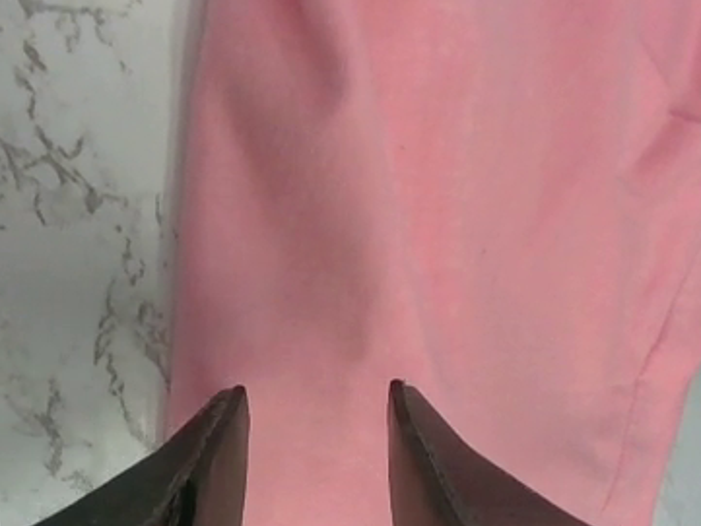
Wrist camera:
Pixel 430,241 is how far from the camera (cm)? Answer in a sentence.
The depth of pixel 430,241 is 19.2 centimeters.

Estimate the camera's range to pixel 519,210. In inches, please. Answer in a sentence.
Along the camera's viewing axis, pixel 519,210 is 8.4 inches out.

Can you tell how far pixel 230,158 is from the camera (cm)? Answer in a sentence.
Along the camera's viewing axis, pixel 230,158 is 14.9 centimeters out.

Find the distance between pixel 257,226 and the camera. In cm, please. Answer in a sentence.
Pixel 257,226 is at a depth of 15.5 centimeters.

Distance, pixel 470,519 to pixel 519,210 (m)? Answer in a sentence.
Pixel 470,519 and pixel 519,210 sit about 0.143 meters from each other.

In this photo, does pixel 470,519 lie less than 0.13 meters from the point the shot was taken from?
Yes

